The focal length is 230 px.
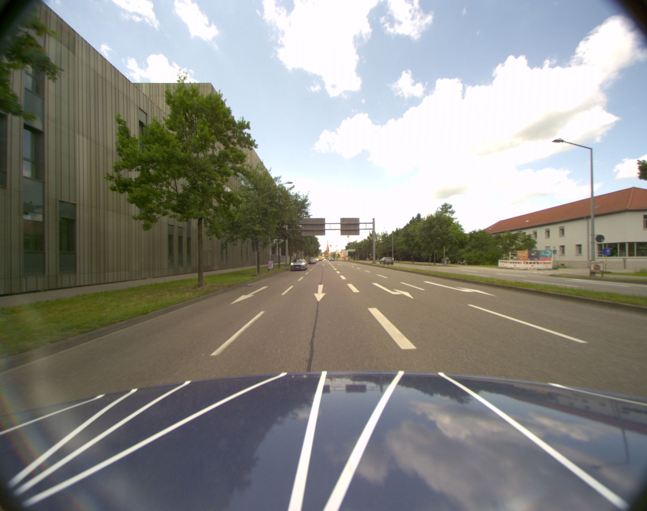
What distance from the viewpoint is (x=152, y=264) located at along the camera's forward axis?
17132mm

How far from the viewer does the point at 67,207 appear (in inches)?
454

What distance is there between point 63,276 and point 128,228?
4.70 m

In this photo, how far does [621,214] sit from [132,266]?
58.2m

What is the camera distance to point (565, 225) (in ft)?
134

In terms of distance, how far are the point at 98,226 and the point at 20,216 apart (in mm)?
3372

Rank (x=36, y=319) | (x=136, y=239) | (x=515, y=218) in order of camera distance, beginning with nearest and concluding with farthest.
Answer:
1. (x=36, y=319)
2. (x=136, y=239)
3. (x=515, y=218)

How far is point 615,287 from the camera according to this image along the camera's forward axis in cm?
1155

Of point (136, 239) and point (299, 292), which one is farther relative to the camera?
point (136, 239)

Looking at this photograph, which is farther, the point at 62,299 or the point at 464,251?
the point at 464,251

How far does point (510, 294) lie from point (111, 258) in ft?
68.1

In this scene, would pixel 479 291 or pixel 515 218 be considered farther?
pixel 515 218

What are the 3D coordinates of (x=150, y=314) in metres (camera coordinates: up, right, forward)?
(-1.63, -5.01, 6.55)

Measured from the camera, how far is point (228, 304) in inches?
339

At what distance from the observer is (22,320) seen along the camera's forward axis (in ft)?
20.4

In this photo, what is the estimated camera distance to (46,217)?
35.1 feet

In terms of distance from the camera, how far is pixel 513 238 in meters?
40.0

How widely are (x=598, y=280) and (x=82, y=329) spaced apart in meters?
25.9

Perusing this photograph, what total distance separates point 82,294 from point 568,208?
226ft

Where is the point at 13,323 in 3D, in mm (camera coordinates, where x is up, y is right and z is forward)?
(-1717, -8128, 5927)

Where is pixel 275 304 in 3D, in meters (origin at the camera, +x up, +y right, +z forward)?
(-1.70, -1.83, 8.41)

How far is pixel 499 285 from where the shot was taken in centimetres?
967

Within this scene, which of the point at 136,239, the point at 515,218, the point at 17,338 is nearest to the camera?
the point at 17,338
